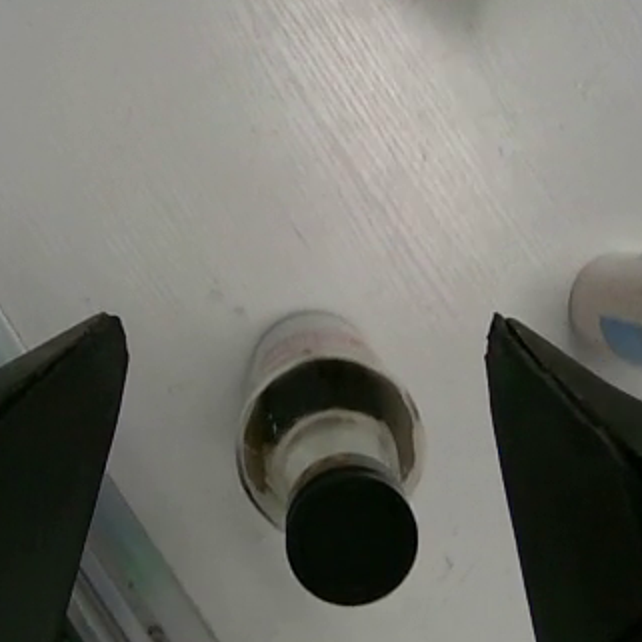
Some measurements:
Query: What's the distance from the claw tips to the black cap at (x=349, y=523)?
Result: 5.7cm
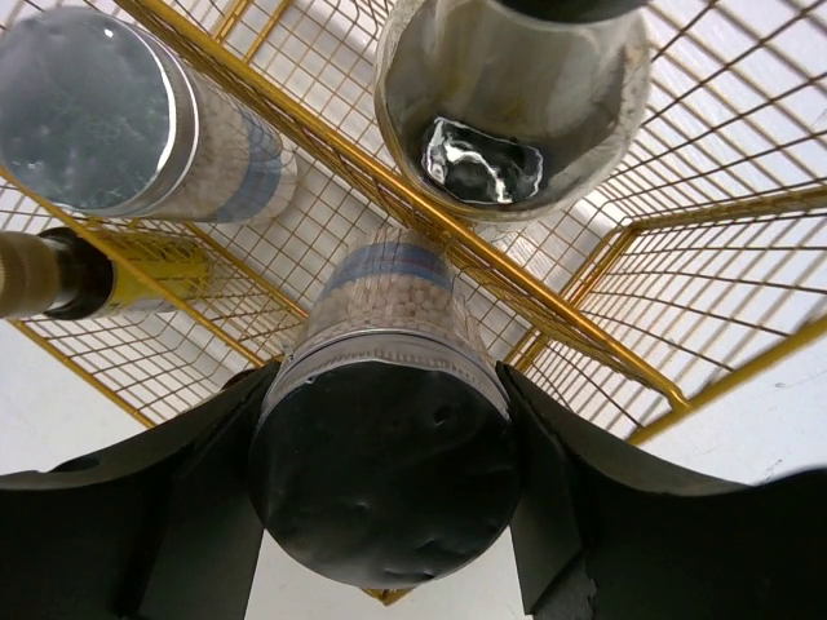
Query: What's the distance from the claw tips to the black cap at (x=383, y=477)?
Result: 5.1cm
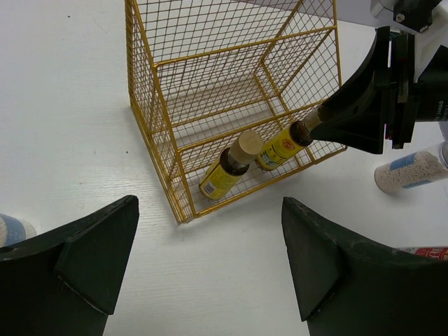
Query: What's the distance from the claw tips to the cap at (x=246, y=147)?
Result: 14.0cm
